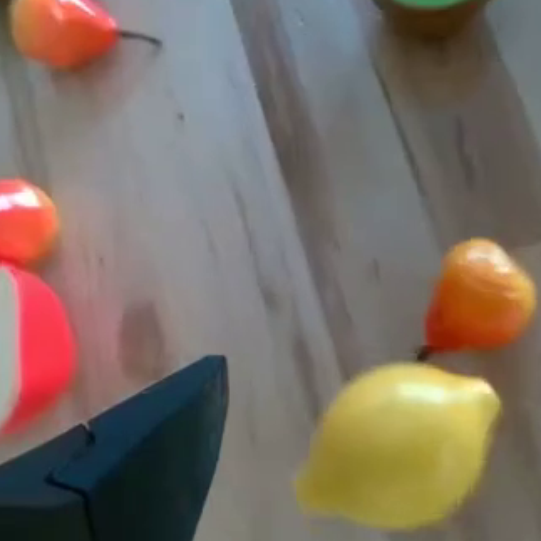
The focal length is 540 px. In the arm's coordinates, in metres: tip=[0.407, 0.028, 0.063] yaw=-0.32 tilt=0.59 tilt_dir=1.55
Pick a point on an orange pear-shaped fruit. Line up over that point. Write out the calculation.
Orange pear-shaped fruit: at (479, 297)
Spot straight below the gripper: (414, 377)
Error right in the picture ≈ 0.018 m
Error up in the picture ≈ 0.023 m
Picture right, in the arm's axes = (cos(yaw), sin(yaw)) = (cos(-0.32), sin(-0.32)) = (0.949, -0.315)
Picture up, in the arm's axes = (-sin(yaw), cos(yaw)) = (0.315, 0.949)
Move = error right · picture right + error up · picture up = 0.018 · (0.949, -0.315) + 0.023 · (0.315, 0.949) = (0.024, 0.016) m
Goal = tip + move = (0.407, 0.028) + (0.024, 0.016) = (0.431, 0.044) m
Distance to move = √(0.024² + 0.016²) = 0.029 m
Already lined up (within 0.02 m)? 0.029 ≥ 0.02, so no
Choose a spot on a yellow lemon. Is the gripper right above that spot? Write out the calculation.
Yellow lemon: at (399, 444)
Spot straight below the gripper: (414, 377)
Error right in the picture ≈ -0.004 m
Error up in the picture ≈ -0.016 m
Picture right, in the arm's axes = (cos(yaw), sin(yaw)) = (cos(-0.32), sin(-0.32)) = (0.949, -0.315)
Picture up, in the arm's axes = (-sin(yaw), cos(yaw)) = (0.315, 0.949)
Move = error right · picture right + error up · picture up = -0.004 · (0.949, -0.315) + (-0.016) · (0.315, 0.949) = (-0.009, -0.014) m
Goal = tip + move = (0.407, 0.028) + (-0.009, -0.014) = (0.398, 0.014) m
Distance to move = √((-0.009)² + (-0.014)²) = 0.017 m
Lined up (within 0.02 m)? 0.017 < 0.02, so yes
